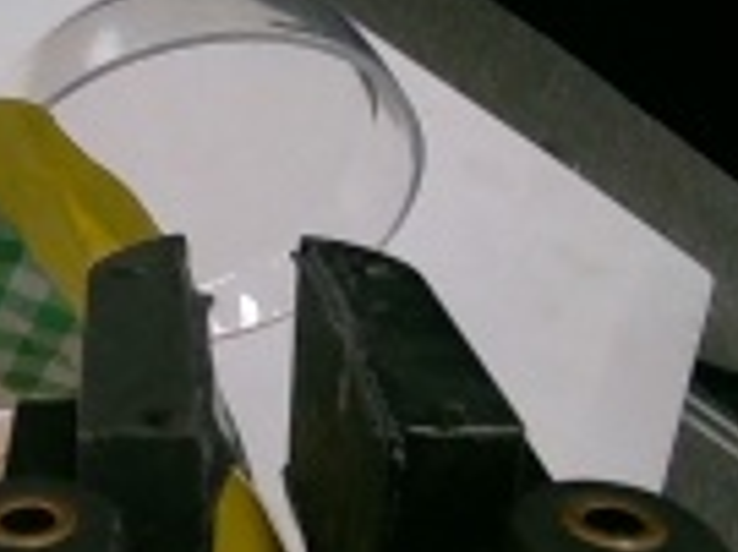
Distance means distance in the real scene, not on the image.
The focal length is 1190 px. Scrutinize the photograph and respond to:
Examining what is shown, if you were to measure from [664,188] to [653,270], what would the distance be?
1.225 m

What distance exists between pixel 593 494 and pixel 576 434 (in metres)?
0.356

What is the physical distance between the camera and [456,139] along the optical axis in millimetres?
475

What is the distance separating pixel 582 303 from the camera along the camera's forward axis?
1.523 feet

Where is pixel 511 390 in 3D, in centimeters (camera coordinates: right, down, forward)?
(4.7, 4.0, 42.6)

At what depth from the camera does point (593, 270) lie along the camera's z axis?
47.6 cm

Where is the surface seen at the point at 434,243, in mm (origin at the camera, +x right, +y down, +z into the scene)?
(22, -12, 442)

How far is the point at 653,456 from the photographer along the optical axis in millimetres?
444

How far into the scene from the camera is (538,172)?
1.604ft

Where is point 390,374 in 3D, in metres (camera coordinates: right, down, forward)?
(0.001, 0.007, 0.088)

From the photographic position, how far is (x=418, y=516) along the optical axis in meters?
0.082

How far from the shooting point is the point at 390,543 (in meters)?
0.083

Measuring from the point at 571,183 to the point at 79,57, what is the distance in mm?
336

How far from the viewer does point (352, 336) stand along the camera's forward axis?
0.095m

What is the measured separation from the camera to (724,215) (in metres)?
1.721
